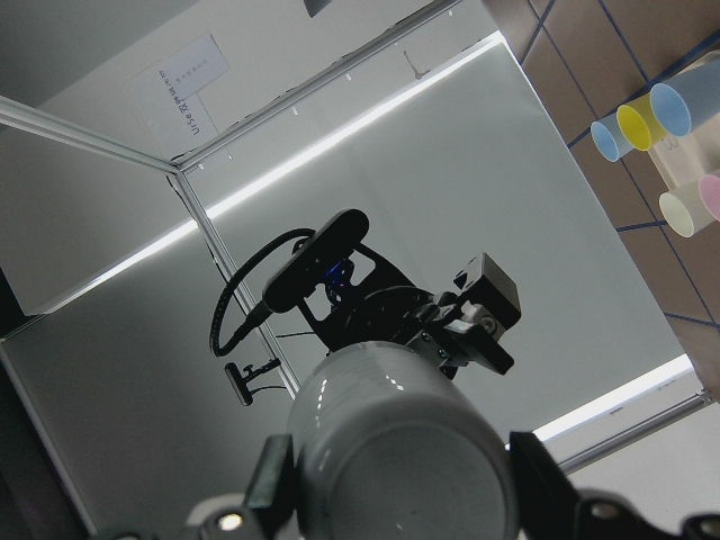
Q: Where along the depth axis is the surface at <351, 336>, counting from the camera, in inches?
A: 12 in
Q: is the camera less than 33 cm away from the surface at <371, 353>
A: Yep
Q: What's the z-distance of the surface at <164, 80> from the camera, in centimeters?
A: 253 cm
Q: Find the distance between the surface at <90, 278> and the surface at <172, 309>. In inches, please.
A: 17 in
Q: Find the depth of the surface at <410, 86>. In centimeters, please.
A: 235 cm
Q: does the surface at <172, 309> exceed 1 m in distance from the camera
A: Yep
